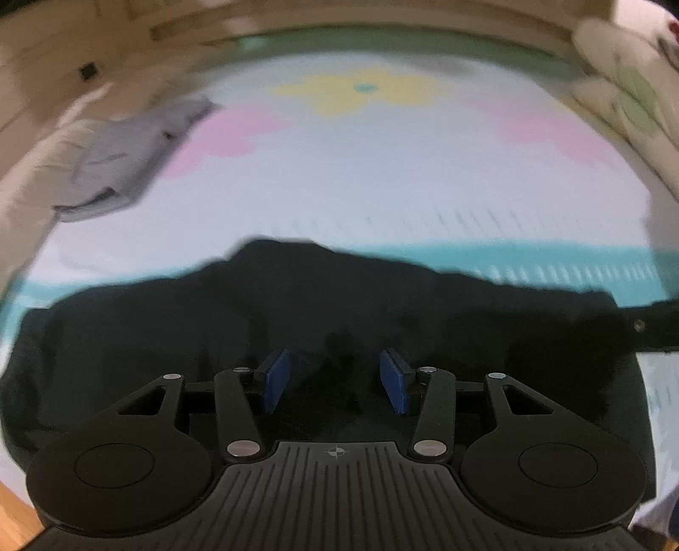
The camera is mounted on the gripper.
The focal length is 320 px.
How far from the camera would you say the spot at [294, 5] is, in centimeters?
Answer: 73.3 centimeters
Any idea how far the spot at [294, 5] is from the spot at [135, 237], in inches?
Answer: 36.8 inches
